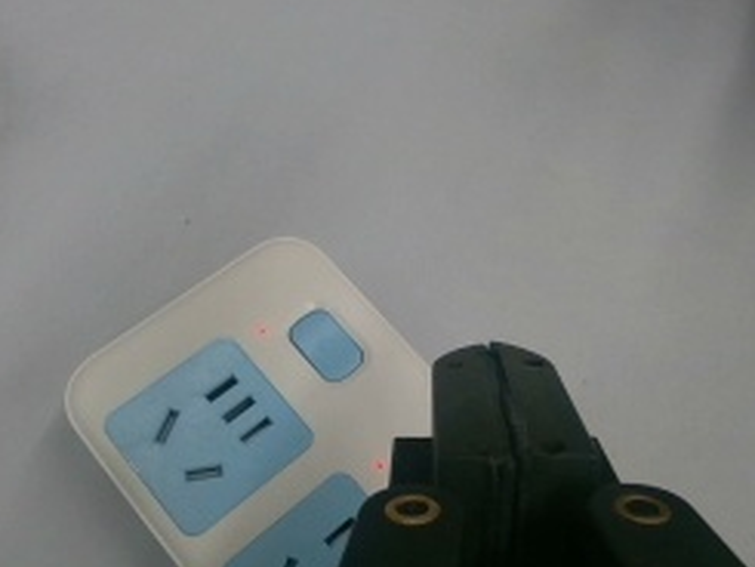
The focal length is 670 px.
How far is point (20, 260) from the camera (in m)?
0.190
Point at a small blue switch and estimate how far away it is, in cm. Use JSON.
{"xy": [328, 343], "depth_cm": 16.0}
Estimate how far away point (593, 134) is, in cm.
22.9
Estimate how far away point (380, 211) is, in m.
0.209
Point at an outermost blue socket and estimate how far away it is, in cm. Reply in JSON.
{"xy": [208, 436], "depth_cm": 14.8}
